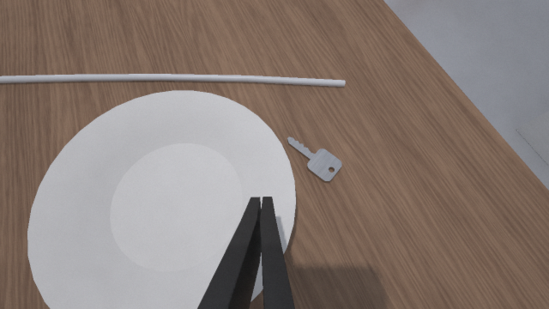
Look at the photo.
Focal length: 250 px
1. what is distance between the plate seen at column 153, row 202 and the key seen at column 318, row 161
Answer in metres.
0.108 m
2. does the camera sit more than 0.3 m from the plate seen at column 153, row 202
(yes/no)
no
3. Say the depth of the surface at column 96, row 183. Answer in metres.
0.152 m
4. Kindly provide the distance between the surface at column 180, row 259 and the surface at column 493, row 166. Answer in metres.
0.218 m
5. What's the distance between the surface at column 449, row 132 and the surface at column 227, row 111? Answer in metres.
0.164 m
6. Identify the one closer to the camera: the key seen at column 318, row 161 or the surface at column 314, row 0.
the key seen at column 318, row 161
